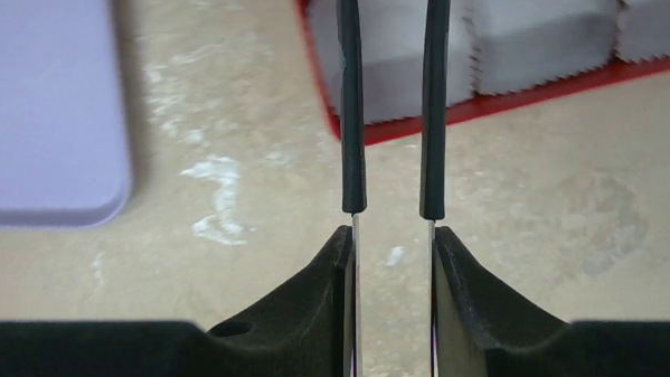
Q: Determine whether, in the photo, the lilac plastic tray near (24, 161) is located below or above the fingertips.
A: The lilac plastic tray near (24, 161) appears above the fingertips in the photo.
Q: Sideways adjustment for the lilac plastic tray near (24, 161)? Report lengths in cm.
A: I need to move sideways to line up with the lilac plastic tray near (24, 161), and the move is 21.2cm left.
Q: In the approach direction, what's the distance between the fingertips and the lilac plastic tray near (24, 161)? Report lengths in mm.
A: To be level with the lilac plastic tray near (24, 161), the gripper must still advance 99mm.
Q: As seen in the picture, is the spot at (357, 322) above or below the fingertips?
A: The spot at (357, 322) appears below the fingertips in the picture.
